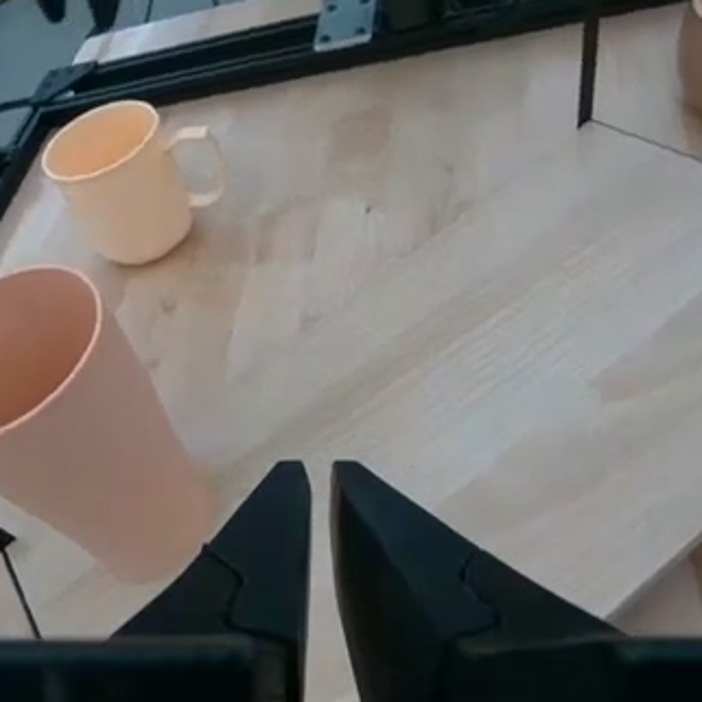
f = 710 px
Point to an orange cup, then give the depth in cm. Answer: x=42, y=423, 22.1 cm
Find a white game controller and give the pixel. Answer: Not in view.
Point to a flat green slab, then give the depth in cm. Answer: Flat green slab not visible.
